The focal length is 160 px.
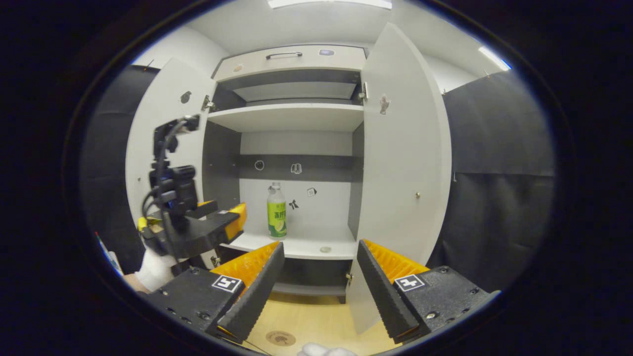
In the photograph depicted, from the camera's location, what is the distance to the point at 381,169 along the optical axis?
28.2 cm

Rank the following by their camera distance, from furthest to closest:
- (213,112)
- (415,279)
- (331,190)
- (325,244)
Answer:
(331,190) > (325,244) > (213,112) > (415,279)

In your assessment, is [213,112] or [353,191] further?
[353,191]

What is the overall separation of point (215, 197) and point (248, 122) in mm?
327

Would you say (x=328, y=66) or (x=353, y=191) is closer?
(x=328, y=66)

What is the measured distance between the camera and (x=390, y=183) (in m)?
0.242

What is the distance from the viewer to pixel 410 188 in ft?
0.589

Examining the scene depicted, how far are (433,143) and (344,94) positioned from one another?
593 mm

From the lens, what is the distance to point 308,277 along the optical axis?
0.552 metres

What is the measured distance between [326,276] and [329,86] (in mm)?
867

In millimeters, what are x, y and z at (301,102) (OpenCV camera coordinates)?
(-70, -415, 644)

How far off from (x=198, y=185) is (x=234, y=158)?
26.5cm

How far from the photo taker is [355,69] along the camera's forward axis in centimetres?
35.0

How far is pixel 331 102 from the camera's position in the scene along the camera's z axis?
25.42 inches

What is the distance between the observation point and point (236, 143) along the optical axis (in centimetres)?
61.7

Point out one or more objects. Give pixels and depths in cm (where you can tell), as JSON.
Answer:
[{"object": "round brown coaster", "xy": [280, 337]}, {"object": "small round disc", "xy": [325, 250], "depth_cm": 45.2}, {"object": "bottle", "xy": [277, 211], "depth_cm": 50.5}, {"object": "drawer", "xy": [292, 60]}]

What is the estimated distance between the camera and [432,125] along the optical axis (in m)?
0.123

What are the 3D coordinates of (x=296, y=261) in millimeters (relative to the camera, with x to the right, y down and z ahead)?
(-89, 402, 618)
